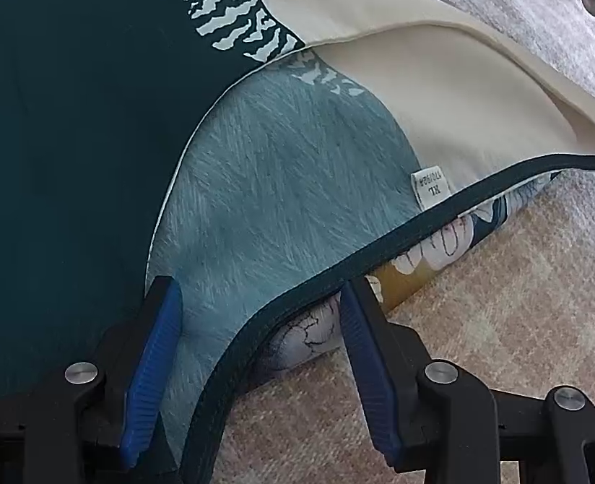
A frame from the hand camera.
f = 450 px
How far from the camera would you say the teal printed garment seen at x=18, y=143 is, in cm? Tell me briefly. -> 11.8 centimeters from the camera.
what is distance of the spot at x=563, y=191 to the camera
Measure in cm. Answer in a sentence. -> The depth is 19.4 centimeters.
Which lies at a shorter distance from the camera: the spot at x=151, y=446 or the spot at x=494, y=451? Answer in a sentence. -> It looks like the spot at x=494, y=451 is nearer.
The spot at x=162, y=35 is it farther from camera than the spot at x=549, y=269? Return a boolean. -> false
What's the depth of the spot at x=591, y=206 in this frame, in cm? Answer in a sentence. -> I'd say 19.8 centimeters.
